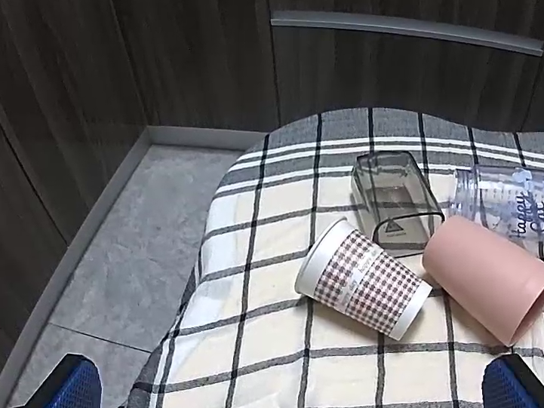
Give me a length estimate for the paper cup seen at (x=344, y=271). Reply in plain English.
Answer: around 92 mm
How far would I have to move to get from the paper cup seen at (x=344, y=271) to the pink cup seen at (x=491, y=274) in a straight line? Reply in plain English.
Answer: Around 115 mm.
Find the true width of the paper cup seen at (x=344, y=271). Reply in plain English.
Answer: 57 mm wide.
